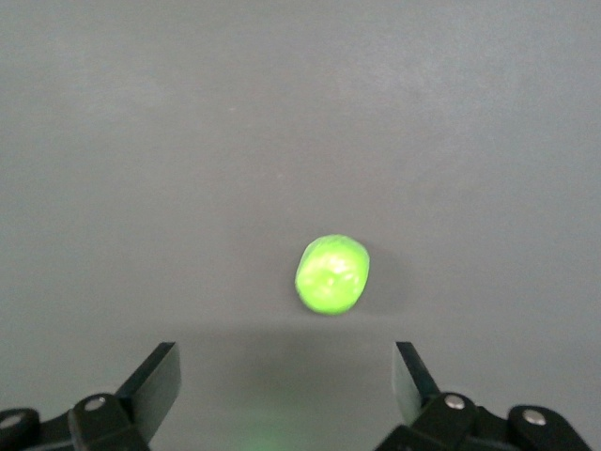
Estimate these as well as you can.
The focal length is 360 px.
The apple near (331, 273) has a depth from the camera of 0.320 m.
The estimated distance from the spot at pixel (397, 31) to the apple near (331, 273) is 0.244 m.
A string stretched from the spot at pixel (348, 183) to the spot at pixel (372, 78) would measure 0.107 m.
The distance from the spot at pixel (277, 205) to the spot at pixel (322, 396) is 0.216 m.
Relative to the camera, the spot at pixel (74, 144) sits at a depth of 0.409 m.
Seen from the camera, the spot at pixel (277, 205) lies at a depth of 0.385 m.
Looking through the camera, the spot at pixel (348, 183) is about 0.373 m away.
Looking through the camera, the spot at pixel (322, 396) is about 0.398 m away.
